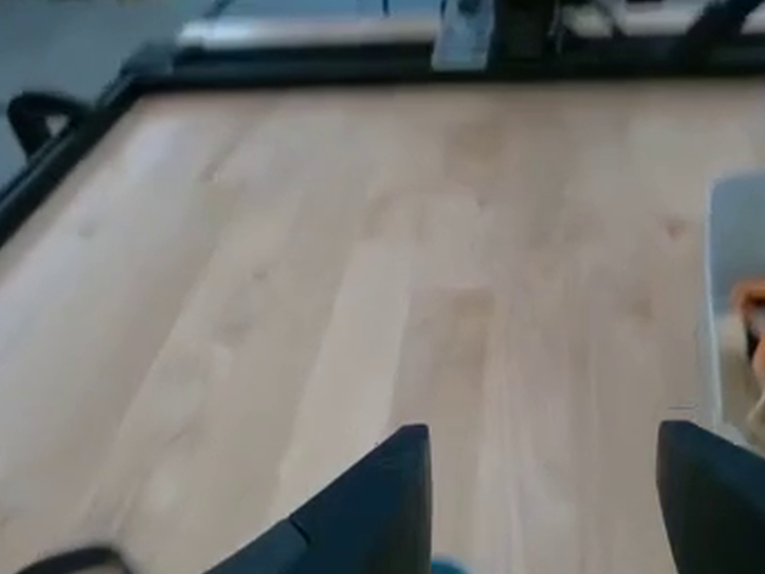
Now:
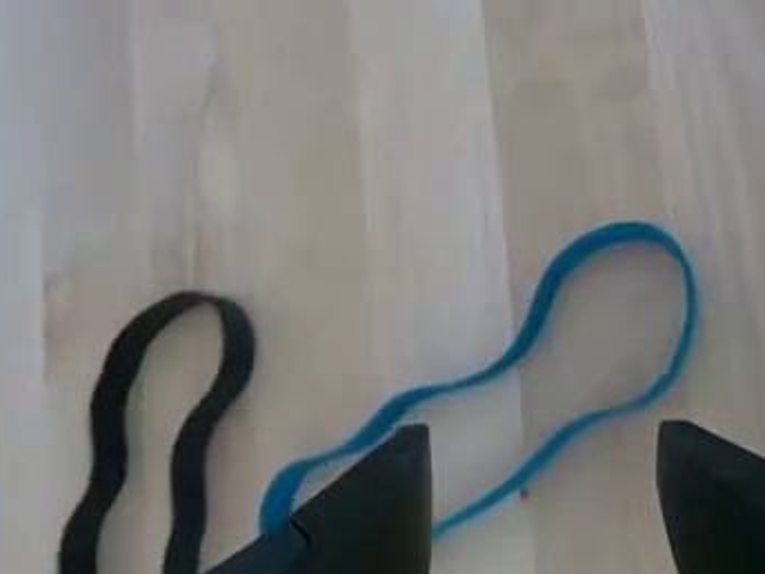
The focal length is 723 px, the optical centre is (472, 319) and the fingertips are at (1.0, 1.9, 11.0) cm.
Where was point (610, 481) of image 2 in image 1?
out of view
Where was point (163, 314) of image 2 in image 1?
[68, 565]
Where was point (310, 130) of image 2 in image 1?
[244, 467]
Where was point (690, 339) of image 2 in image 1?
out of view
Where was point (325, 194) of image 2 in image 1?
[239, 508]
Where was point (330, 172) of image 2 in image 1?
[248, 495]
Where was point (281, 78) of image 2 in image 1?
[237, 434]
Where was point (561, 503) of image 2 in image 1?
out of view
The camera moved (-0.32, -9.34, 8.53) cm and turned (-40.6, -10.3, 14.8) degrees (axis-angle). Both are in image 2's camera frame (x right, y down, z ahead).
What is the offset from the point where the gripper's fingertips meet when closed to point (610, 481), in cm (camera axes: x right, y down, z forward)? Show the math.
In image 1: out of view, so can't triangulate
Depth by eye ≈ 19.7 cm
Right of the camera = (x − centre x) × depth ÷ focal length = (610 − 472) × 19.7 ÷ 723 = 3.8 cm
Down from the camera = (y − centre y) × depth ÷ focal length = (481 − 319) × 19.7 ÷ 723 = 4.4 cm
Offset = (right, down, depth) − fingertips = (3.8, 4.4, 19.7) − (1.0, 1.9, 11.0) = (2.8, 2.5, 8.7) cm
Between the fingers? no
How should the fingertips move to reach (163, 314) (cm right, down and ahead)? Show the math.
In image 1: (68, 565)
Lens distortion: small
Without the rotation = (68, 565) rotated by (40.6, 10.3, -14.8) degrees = (236, 110)
Parallax in y = 110 − 314 = -204 px
Pixels from centre = 110 − 319 = -209 px
Depth = (focal length × move down − pixels from centre × move ahead) ÷ parallax = (723 × (-9.34) − (-209) × 8.53) ÷ (-204) = (-6752.82 − (-1782.77)) ÷ (-204) = -4970.05 ÷ (-204) = 24.4 cm
Right of the camera = (x − centre x) × depth ÷ focal length = (163 − 472) × 24.4 ÷ 723 = -10.4 cm
Down from the camera = (y − centre y) × depth ÷ focal length = (314 − 319) × 24.4 ÷ 723 = -0.2 cm
Offset = (right, down, depth) − fingertips = (-10.4, -0.2, 24.4) − (1.0, 1.9, 11.0) = (-11.4, -2.1, 13.4) cm
Between the fingers? no
